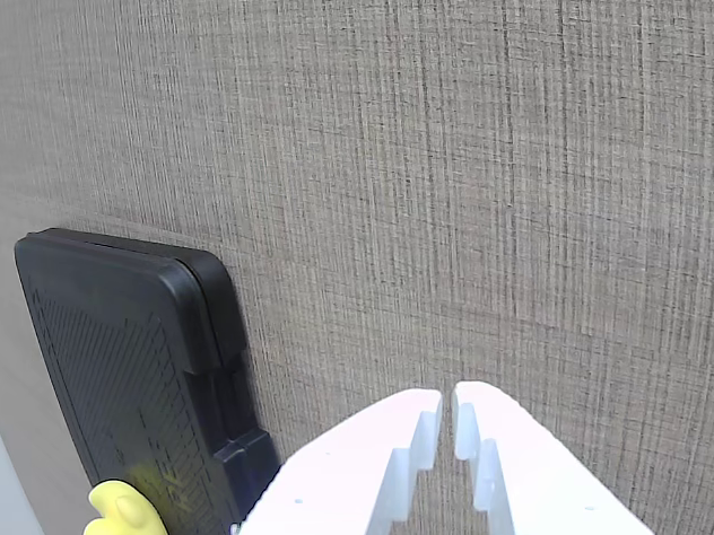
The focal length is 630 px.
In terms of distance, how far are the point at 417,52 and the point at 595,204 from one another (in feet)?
0.14

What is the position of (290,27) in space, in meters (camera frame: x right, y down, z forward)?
(-0.014, -0.049, 0.119)

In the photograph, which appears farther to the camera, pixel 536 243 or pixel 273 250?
pixel 273 250

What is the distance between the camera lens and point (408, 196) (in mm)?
118

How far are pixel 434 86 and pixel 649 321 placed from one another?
0.184 ft

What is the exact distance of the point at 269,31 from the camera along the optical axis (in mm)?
123

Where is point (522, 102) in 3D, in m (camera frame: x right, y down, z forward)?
(0.027, -0.028, 0.097)

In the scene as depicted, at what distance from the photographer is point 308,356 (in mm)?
149

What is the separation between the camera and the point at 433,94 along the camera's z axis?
0.11 meters

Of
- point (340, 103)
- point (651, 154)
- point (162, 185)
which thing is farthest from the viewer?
point (162, 185)

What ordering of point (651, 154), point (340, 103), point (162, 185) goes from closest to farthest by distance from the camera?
point (651, 154)
point (340, 103)
point (162, 185)

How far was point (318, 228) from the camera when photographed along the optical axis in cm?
13.3

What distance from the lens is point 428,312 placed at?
12.5cm

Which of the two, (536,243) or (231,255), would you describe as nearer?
(536,243)

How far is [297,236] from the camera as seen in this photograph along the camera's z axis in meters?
0.14

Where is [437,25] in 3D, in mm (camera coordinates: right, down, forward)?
(14, -42, 101)

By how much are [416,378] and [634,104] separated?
0.242 feet

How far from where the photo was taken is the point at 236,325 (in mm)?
152

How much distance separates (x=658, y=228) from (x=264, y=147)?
3.31 inches

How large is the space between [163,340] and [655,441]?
115 millimetres

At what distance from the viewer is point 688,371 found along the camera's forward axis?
0.10 meters

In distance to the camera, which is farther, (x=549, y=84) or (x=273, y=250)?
(x=273, y=250)

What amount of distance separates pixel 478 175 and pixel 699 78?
4.5 cm
